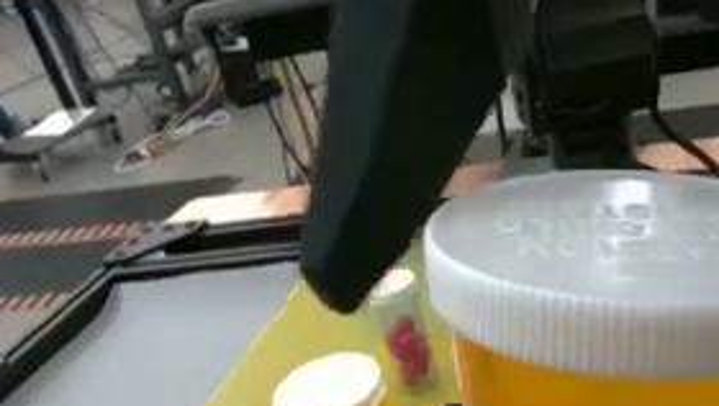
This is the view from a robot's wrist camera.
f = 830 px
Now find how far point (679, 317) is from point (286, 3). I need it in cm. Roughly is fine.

86 cm

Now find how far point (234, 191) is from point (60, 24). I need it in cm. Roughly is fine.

148 cm

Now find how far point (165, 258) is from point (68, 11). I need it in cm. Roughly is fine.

417 cm

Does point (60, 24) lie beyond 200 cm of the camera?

yes

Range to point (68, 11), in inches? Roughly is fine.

179 in

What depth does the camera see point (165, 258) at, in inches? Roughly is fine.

26 in

